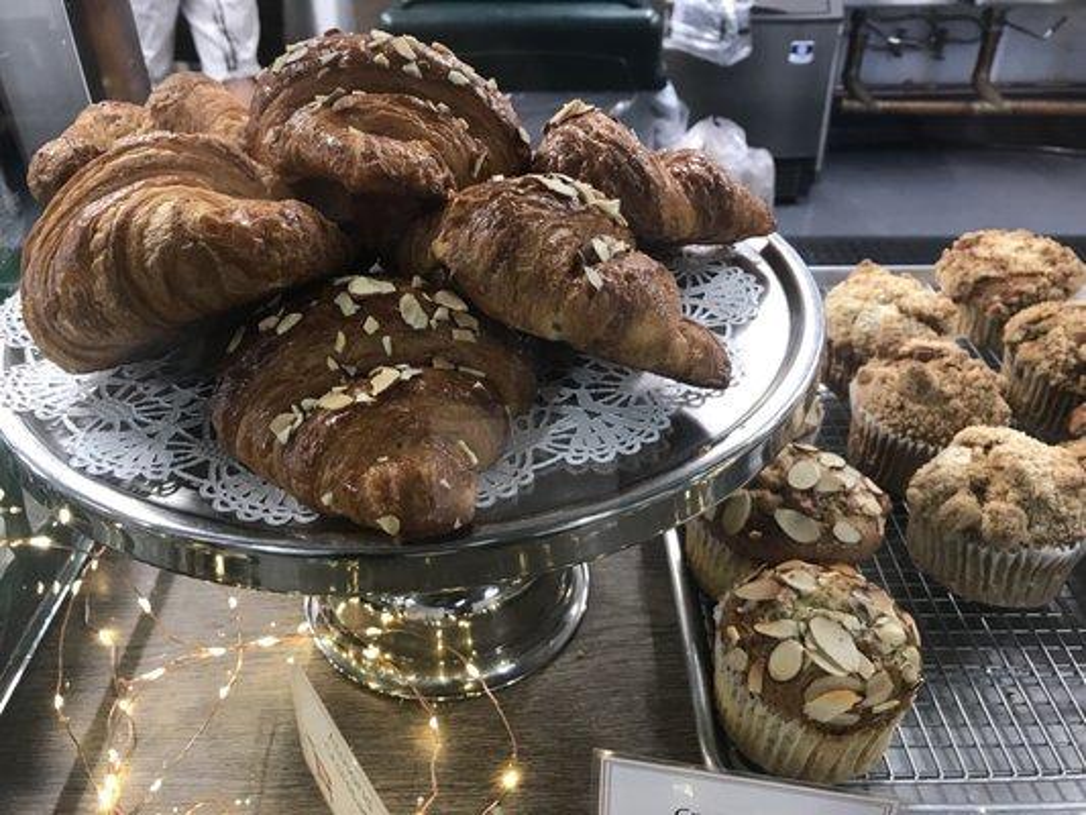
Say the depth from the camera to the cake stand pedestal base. 69.8 centimeters
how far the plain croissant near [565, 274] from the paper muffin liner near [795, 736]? 23.4 centimeters
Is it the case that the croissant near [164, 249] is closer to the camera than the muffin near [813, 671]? yes
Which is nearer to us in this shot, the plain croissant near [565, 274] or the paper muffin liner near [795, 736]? the plain croissant
